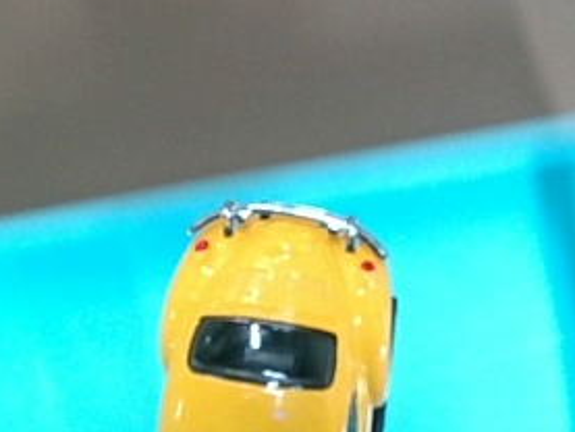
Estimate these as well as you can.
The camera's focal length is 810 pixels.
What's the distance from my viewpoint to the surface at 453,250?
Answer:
34.6 centimetres
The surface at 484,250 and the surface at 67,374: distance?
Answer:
20.2 centimetres
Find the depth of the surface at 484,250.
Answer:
34.4 centimetres
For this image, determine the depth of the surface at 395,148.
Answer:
34.1 centimetres
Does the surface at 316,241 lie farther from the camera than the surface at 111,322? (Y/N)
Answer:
N
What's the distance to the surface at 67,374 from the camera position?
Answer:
38.3 centimetres
